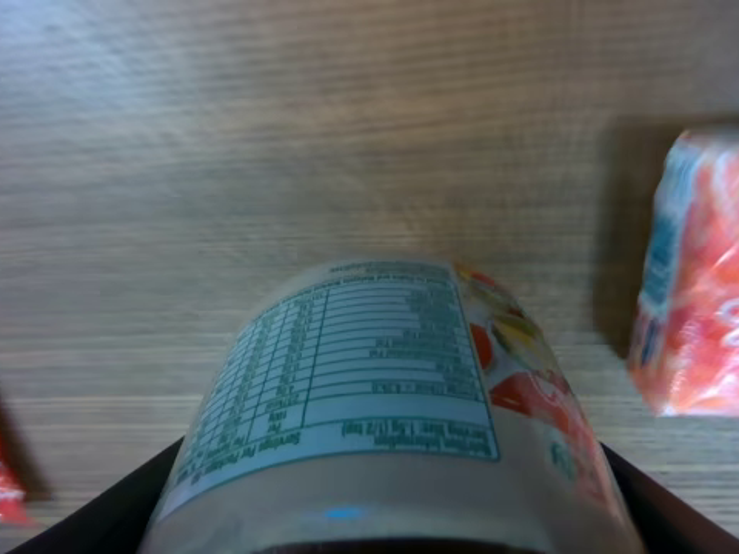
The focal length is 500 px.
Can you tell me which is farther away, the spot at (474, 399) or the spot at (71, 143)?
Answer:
The spot at (71, 143)
